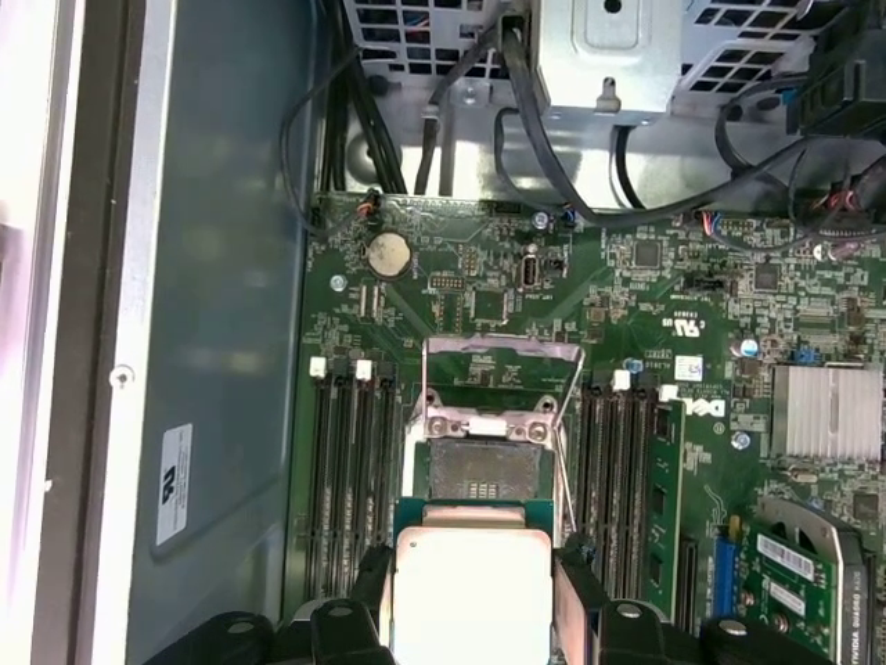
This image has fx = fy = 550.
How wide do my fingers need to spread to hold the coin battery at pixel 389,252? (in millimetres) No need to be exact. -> The coin battery at pixel 389,252: about 20 millimetres.
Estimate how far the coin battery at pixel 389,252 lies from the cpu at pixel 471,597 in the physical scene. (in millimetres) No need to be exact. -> Close to 159 millimetres.
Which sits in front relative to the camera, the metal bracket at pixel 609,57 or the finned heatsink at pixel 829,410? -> That would be the metal bracket.
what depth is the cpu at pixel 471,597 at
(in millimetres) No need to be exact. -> It's about 149 millimetres away.
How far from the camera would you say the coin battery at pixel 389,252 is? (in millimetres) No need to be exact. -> 257 millimetres, roughly.
